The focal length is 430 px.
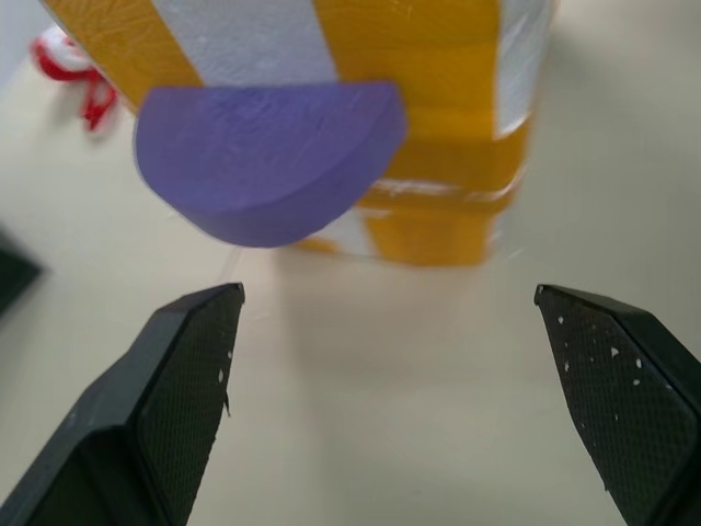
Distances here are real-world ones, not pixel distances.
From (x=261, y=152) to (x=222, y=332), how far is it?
59 millimetres

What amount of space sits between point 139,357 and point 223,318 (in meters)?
0.025

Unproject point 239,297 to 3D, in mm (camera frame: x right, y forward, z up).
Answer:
(-26, 99, -7)

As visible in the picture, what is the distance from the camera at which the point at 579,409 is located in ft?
0.276

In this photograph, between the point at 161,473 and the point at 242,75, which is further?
the point at 242,75

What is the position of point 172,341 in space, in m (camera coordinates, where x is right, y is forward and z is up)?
(-0.028, 0.068, -0.012)

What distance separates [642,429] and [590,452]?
0.017m

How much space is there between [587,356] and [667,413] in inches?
0.82

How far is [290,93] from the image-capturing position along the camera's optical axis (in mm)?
130

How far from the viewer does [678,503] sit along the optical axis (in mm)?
61

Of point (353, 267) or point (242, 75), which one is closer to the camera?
point (242, 75)

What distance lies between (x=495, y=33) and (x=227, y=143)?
0.080 meters

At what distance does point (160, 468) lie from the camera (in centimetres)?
6.2

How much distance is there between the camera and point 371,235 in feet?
0.768

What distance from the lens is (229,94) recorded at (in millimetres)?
138

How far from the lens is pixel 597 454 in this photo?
7.8 cm

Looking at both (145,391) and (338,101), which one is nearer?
(145,391)

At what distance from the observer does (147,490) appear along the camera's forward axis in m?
0.060

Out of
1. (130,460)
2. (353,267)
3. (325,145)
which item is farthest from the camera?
(353,267)

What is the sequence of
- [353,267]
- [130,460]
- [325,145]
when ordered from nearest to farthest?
[130,460] < [325,145] < [353,267]

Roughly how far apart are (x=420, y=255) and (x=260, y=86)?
142 millimetres

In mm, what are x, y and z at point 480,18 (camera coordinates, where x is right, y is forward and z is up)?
(30, 99, 57)

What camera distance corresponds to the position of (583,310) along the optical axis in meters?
0.083
